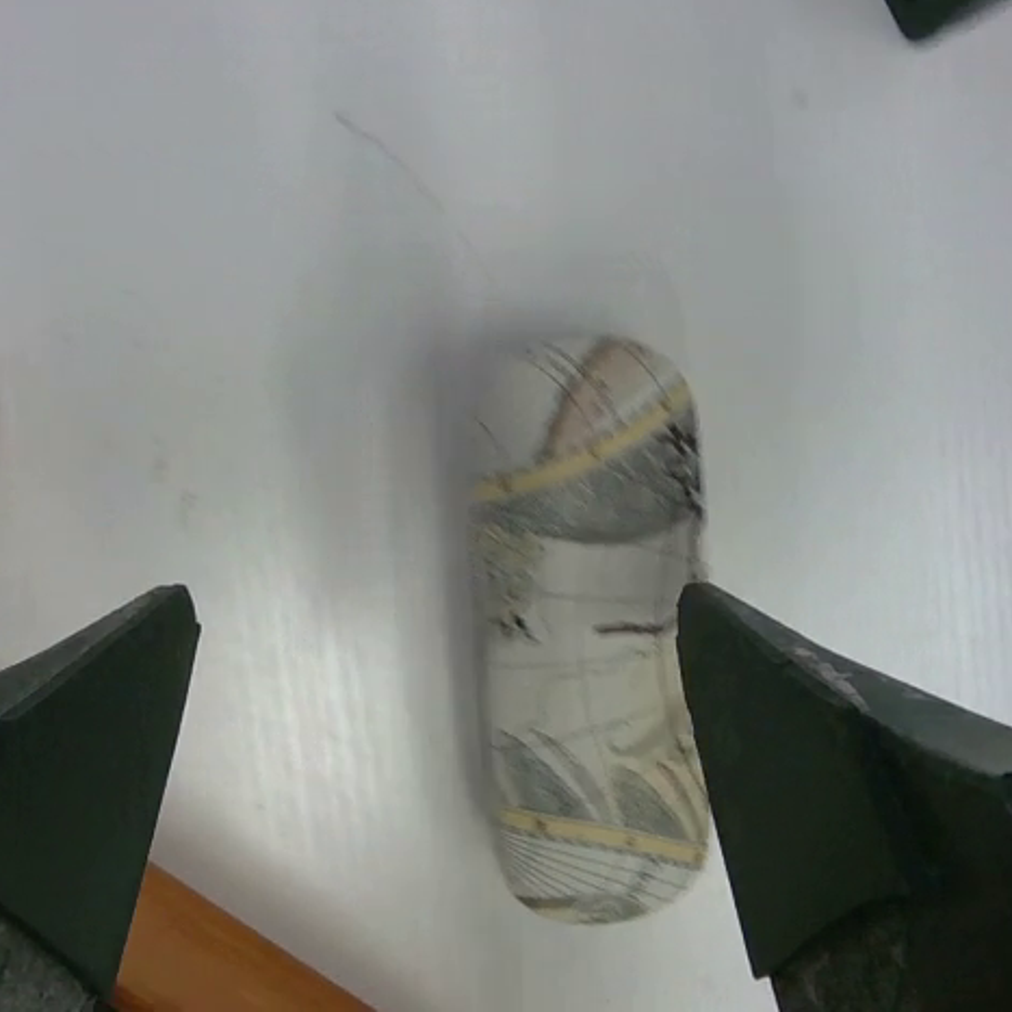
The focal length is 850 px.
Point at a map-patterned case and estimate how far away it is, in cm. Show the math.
Location: (588, 514)
Edge pixels: (585, 339), (594, 922)
Size in pixels = sqrt((594 - 585)^2 + (922 - 339)^2) = 583 px
Real size ≈ 15.4 cm
Depth = focal length * real size / size in pixels = 850 * 15.4 / 583 = 22.5 cm
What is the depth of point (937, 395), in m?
0.24
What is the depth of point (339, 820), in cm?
25.4
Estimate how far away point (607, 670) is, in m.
0.21
